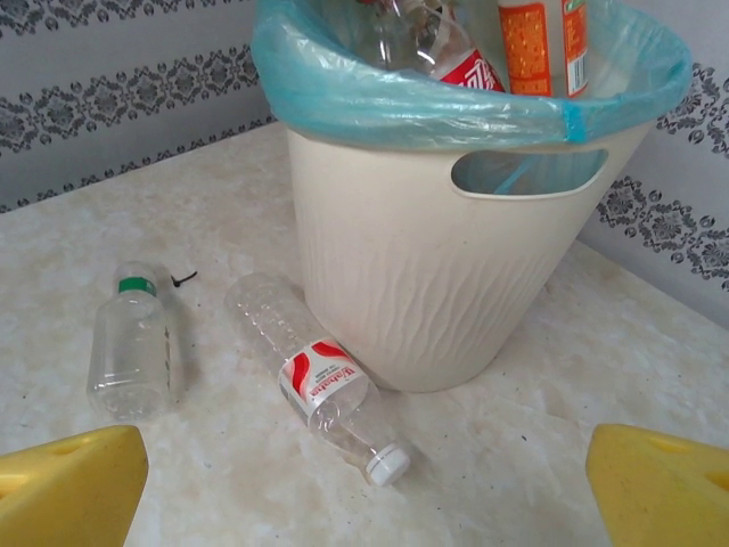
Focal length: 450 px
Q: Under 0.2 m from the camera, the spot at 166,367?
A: No.
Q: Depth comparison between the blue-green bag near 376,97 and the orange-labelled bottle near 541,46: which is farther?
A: orange-labelled bottle
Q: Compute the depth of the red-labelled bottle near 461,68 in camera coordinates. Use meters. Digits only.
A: 0.286
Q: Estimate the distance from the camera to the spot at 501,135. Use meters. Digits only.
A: 0.201
